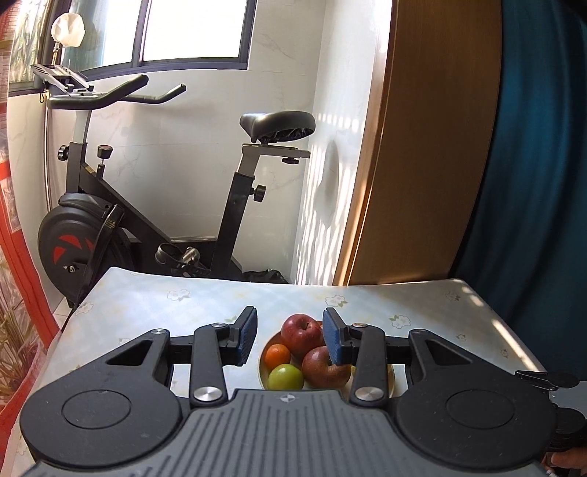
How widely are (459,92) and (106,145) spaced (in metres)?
0.963

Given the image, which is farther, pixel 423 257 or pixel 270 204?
pixel 270 204

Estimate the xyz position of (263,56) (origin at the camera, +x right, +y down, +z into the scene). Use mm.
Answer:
(-95, -713, 836)

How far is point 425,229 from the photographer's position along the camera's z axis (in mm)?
577

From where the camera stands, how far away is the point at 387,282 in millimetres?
642

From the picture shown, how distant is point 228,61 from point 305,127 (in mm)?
638

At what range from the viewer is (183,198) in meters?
1.066

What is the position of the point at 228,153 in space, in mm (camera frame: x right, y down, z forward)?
(-236, -369, 1007)

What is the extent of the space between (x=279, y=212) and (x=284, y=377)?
90.6 cm

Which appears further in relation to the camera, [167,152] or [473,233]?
[167,152]

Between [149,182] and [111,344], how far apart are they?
0.836 m

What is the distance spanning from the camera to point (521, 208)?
1.566 ft

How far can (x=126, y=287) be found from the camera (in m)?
0.484

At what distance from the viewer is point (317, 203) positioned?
0.896 meters

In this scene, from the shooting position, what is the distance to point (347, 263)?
0.609 m

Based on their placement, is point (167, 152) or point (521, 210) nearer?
point (521, 210)

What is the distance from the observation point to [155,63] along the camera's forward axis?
875mm
